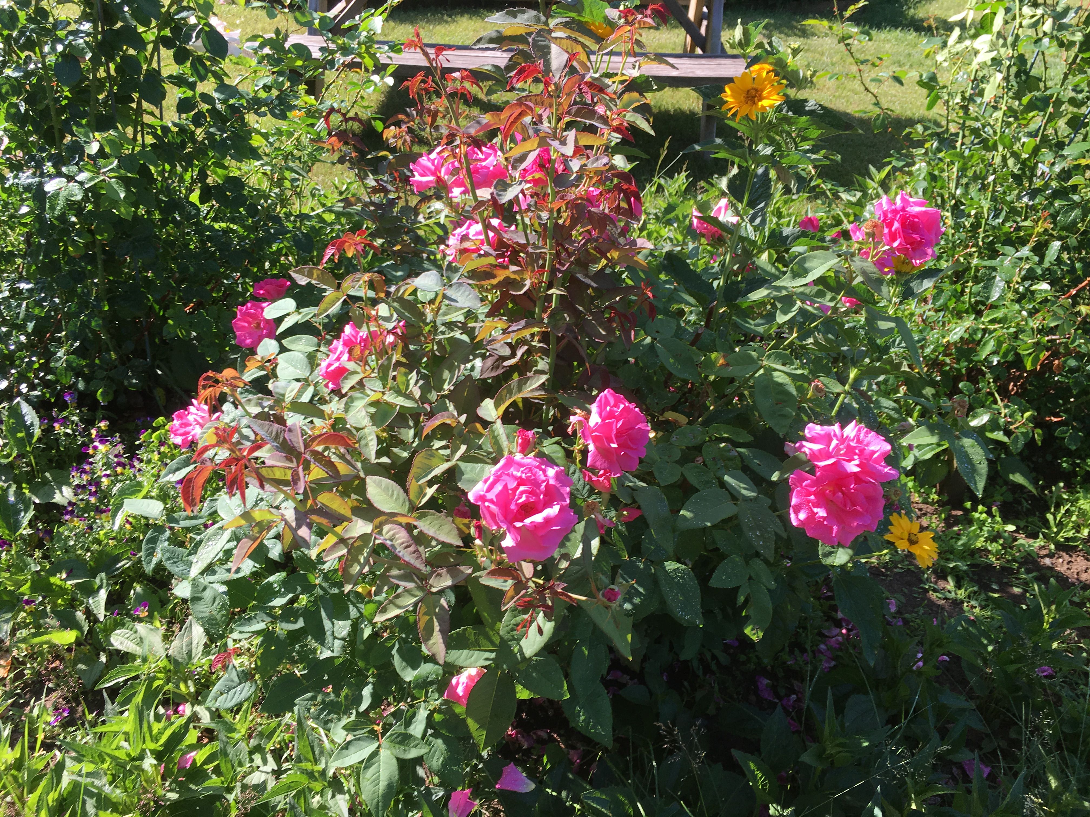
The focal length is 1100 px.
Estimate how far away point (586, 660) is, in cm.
96.2
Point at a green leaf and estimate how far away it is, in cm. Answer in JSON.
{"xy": [491, 707], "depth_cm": 90.2}
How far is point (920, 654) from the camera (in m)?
1.267
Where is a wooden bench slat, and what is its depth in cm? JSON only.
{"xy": [478, 58], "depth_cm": 266.9}
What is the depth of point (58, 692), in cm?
123.9
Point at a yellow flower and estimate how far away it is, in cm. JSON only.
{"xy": [753, 91], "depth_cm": 103.3}
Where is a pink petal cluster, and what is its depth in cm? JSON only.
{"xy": [840, 483], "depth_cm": 91.6}
